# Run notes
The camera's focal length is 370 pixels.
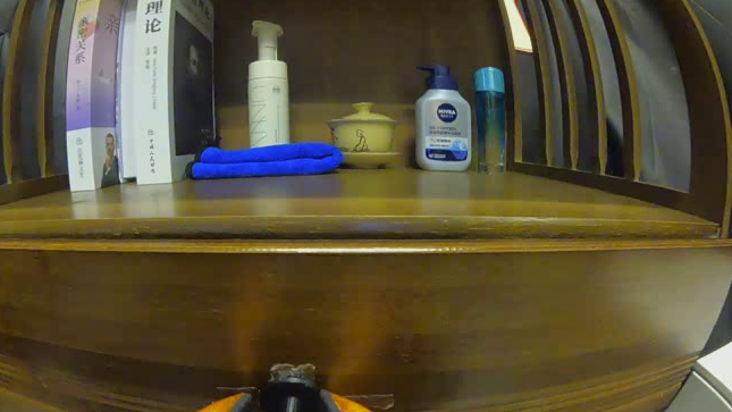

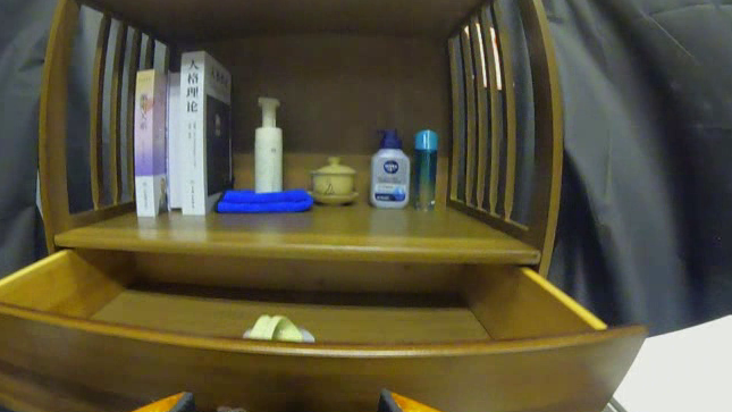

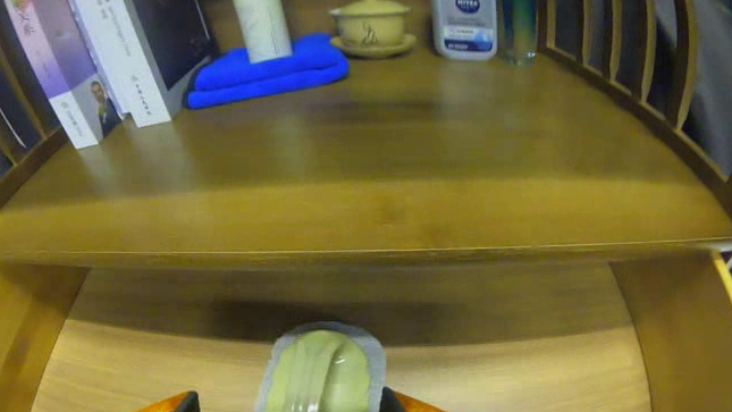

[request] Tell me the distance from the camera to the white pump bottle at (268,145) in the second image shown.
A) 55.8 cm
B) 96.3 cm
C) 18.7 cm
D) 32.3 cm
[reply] A
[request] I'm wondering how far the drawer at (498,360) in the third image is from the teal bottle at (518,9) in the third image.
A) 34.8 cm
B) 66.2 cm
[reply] A
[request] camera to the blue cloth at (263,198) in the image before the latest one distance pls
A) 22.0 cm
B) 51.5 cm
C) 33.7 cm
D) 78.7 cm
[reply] B
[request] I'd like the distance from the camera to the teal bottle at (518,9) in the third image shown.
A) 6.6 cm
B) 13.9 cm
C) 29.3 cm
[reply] C
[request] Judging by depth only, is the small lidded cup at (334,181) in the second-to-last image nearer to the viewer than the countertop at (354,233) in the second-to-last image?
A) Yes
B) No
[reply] B
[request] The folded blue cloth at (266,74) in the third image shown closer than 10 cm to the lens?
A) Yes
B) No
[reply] B
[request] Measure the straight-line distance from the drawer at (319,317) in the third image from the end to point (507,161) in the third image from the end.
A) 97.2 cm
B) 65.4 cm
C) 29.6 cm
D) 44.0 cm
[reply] D
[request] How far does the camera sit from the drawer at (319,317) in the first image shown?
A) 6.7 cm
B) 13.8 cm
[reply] B
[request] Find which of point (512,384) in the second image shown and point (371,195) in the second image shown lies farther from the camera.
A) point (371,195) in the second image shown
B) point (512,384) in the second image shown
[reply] A
